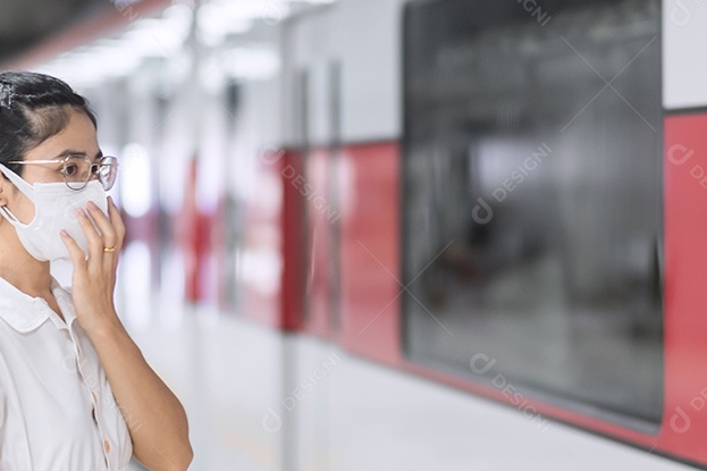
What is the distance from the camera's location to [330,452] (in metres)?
4.62

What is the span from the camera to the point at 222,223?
241 inches

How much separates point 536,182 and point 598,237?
35cm

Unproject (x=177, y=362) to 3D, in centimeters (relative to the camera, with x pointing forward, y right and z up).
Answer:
(700, -96, -70)

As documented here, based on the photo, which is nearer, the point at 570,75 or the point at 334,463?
the point at 570,75

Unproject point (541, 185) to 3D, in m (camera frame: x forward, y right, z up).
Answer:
(3.21, 0.48, 0.13)

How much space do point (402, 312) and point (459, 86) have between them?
0.76 metres

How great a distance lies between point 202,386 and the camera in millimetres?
6467

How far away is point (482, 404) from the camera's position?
345cm

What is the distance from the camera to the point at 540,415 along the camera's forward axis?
314 centimetres

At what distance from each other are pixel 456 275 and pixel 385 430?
698 millimetres

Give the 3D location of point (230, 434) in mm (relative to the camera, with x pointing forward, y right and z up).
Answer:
(5936, -572, -927)

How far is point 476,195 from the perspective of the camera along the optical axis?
357cm

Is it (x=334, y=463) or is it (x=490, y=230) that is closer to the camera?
(x=490, y=230)

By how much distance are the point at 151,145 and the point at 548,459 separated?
4.82 metres

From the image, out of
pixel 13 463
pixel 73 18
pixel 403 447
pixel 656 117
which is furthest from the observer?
pixel 73 18

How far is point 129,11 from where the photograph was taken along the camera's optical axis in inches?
293

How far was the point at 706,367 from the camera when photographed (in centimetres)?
252

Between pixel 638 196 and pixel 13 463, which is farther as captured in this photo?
pixel 638 196

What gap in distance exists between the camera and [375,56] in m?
4.23

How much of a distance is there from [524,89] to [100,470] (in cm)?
178

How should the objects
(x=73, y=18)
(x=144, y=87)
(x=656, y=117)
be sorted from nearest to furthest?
(x=656, y=117) < (x=144, y=87) < (x=73, y=18)

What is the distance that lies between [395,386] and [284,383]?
123 centimetres
